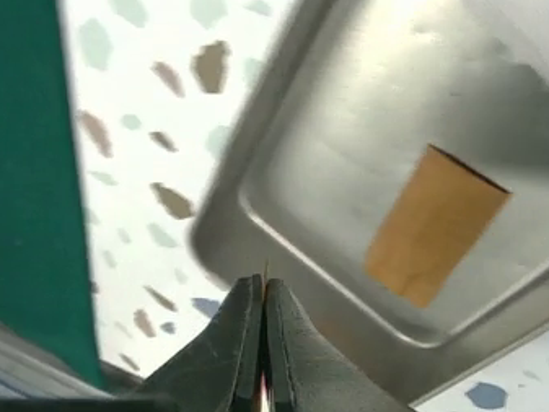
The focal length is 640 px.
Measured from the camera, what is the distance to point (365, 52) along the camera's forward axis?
163mm

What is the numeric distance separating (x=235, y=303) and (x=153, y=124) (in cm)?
11.8

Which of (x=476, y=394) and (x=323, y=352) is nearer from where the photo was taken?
(x=323, y=352)

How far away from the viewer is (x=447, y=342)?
0.686 feet

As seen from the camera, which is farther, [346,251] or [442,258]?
[346,251]

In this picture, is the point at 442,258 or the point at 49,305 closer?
the point at 442,258

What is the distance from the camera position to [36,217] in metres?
0.316

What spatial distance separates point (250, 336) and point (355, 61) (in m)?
0.088

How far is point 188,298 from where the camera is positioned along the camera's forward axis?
285mm

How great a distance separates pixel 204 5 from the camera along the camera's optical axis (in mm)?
183

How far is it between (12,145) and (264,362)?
0.221 meters

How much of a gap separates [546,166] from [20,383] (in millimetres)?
471

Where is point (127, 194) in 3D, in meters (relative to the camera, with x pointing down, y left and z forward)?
(-0.005, 0.060, 0.262)

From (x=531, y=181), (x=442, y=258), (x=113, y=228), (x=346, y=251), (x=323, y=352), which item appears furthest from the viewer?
(x=113, y=228)

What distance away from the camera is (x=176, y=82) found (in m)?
0.208

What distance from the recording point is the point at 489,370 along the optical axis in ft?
0.678

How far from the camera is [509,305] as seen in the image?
0.601ft

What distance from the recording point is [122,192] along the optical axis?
0.264 metres

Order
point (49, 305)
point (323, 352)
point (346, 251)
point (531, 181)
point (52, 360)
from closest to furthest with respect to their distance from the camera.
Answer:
1. point (323, 352)
2. point (531, 181)
3. point (346, 251)
4. point (49, 305)
5. point (52, 360)

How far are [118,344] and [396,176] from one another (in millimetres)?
231

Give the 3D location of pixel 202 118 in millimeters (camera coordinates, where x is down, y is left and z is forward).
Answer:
(-29, 24, 211)

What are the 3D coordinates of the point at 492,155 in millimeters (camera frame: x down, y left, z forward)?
(-13, -54, 160)

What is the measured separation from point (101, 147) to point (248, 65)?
91 millimetres
